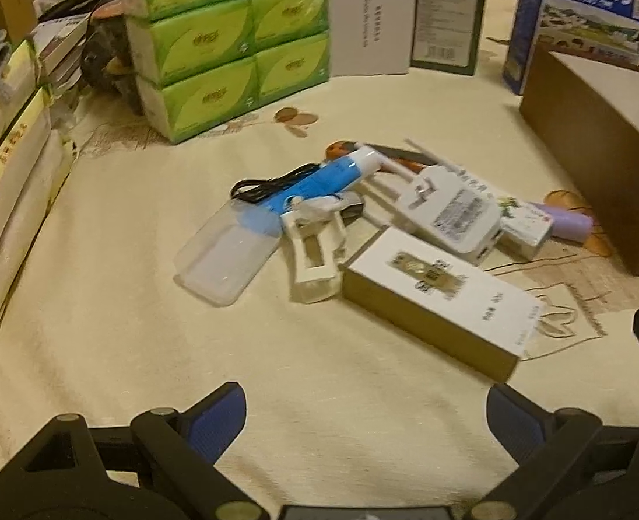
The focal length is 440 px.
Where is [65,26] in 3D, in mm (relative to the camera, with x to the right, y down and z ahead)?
(-469, -421, 605)

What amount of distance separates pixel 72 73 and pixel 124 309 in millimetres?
500

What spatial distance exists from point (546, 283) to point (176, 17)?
0.47 m

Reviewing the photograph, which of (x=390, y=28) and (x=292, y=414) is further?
(x=390, y=28)

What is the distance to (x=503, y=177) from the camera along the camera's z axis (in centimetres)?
46.1

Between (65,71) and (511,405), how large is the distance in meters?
0.74

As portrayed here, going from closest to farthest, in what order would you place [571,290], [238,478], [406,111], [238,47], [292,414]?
1. [238,478]
2. [292,414]
3. [571,290]
4. [238,47]
5. [406,111]

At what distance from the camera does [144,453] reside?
0.08 metres

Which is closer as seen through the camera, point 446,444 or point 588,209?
point 446,444

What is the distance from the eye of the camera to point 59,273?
37.1 cm

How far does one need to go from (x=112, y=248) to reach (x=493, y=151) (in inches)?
17.60

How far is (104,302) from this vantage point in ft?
1.13

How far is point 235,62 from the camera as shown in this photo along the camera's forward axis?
0.51 m

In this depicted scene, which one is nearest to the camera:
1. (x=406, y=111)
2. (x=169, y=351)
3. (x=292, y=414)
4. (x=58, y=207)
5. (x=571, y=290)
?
(x=292, y=414)

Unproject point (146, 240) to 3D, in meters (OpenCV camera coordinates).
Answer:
(-0.167, -0.020, 0.396)

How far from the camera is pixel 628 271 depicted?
354mm

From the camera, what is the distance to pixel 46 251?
1.295 feet

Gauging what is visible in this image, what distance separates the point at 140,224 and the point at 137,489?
390 mm

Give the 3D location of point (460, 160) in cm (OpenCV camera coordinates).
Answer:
(16.2, -11.8, 48.1)

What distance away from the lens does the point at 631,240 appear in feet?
1.14

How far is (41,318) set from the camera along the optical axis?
33.2 cm

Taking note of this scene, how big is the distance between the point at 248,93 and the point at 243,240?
0.26m

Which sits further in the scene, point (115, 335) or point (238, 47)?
point (238, 47)
